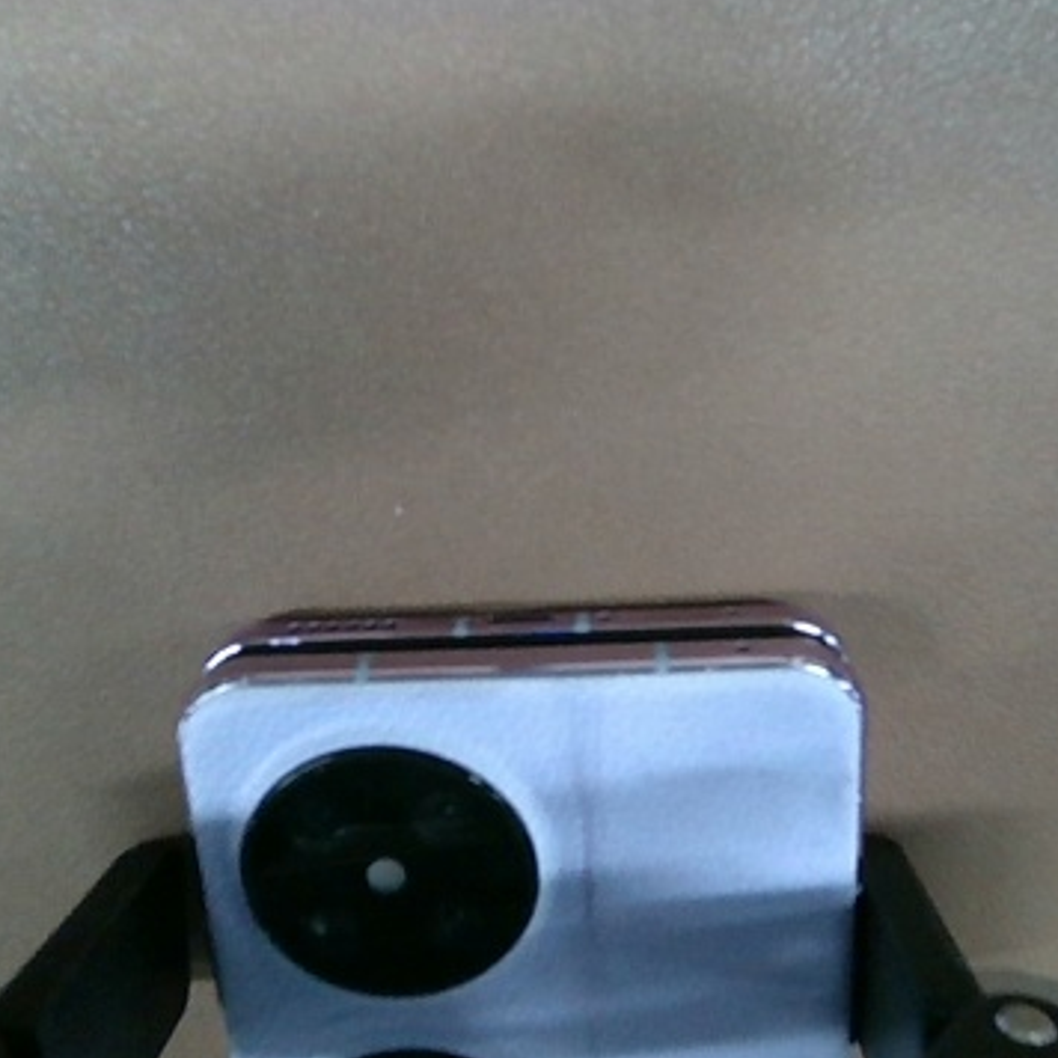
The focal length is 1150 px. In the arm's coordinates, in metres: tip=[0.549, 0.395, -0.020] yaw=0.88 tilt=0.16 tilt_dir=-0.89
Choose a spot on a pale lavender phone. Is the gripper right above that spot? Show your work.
Pale lavender phone: pixel (524, 875)
Spot straight below the gripper: (513, 863)
Error right in the image ≈ 0.004 m
Error up in the image ≈ 0.023 m
Image right, in the arm's axes = (cos(yaw), sin(yaw)) = (cos(0.88), sin(0.88)) = (0.637, 0.771)
Image up, in the arm's axes = (-sin(yaw), cos(yaw)) = (-0.771, 0.637)
Move = error right × image right + error up × image up = 0.004 × (0.637, 0.771) + 0.023 × (-0.771, 0.637) = (-0.015, 0.018) m
New position = tip + move = (0.549, 0.395) + (-0.015, 0.018) = (0.534, 0.413) m
Distance to move = √((-0.015)² + 0.018²) = 0.023 m
Lined up (within 0.02 m)? 0.023 ≥ 0.02, so no
